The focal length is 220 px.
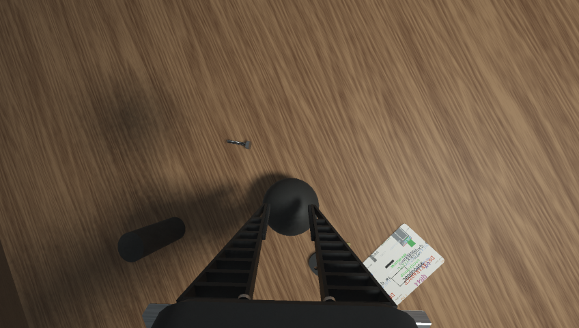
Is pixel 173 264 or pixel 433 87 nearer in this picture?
pixel 433 87

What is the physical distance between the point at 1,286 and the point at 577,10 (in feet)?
9.158

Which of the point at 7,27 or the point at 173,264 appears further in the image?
the point at 7,27

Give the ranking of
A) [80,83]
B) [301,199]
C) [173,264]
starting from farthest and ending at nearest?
[80,83], [173,264], [301,199]

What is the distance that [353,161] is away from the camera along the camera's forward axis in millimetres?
238

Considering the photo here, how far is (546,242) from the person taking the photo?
210mm

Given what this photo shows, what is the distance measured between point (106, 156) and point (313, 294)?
311 mm

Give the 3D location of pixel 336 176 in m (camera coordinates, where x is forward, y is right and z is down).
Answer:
(0.240, 0.052, 0.014)

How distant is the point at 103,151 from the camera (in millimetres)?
286

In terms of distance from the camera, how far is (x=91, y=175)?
0.289 m

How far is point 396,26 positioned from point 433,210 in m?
0.197

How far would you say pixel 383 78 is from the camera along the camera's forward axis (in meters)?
0.234

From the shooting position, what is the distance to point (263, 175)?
253 millimetres

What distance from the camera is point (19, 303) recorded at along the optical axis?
1.482 metres

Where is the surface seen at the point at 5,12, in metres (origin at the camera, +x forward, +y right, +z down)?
(0.313, -0.408, -0.217)

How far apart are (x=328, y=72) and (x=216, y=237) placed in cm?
23.0

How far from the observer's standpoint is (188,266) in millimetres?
266

